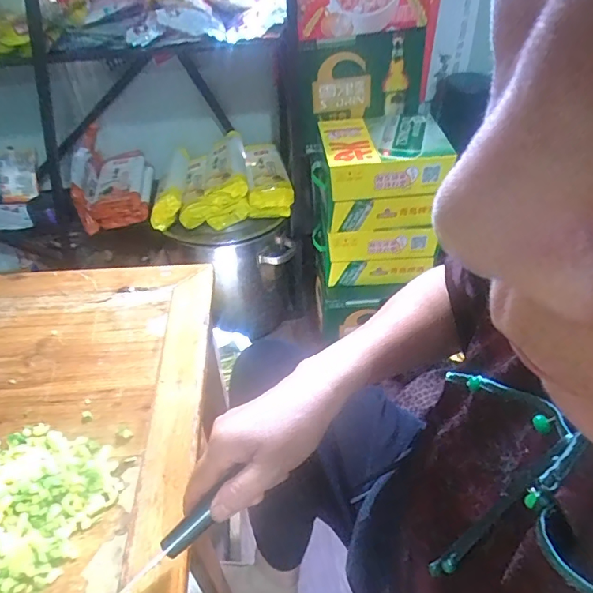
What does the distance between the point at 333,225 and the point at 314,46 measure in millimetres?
399

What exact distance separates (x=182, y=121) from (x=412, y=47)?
0.652 meters

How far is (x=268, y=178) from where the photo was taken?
1246 millimetres

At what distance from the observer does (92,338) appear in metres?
0.588

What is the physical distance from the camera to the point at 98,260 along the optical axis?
4.774 feet

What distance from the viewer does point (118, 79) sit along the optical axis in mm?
1133

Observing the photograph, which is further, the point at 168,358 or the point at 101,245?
the point at 101,245

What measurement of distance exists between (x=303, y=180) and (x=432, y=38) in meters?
0.518

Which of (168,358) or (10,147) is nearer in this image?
(168,358)

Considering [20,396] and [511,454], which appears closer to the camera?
[511,454]

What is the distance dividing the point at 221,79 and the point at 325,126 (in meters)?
0.289

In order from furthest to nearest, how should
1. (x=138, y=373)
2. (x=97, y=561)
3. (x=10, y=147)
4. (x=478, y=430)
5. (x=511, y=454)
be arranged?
(x=10, y=147) > (x=138, y=373) > (x=97, y=561) > (x=478, y=430) > (x=511, y=454)

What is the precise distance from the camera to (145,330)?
60.1 centimetres

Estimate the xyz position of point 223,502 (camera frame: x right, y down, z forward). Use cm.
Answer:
(-5.2, 14.7, 33.1)

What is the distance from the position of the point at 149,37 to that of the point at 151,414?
0.836 m

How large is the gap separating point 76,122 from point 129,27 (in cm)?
35.9

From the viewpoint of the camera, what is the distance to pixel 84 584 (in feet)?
1.274

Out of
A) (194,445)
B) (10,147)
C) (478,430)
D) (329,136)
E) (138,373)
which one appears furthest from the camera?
(10,147)

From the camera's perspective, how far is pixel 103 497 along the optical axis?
1.429 feet

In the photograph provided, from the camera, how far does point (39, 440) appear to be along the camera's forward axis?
47.4 centimetres

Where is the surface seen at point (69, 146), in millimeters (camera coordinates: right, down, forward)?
(-635, -419, 1318)

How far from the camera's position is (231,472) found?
1.123ft

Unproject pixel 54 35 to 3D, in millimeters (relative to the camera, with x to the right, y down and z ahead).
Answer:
(-484, -519, 946)
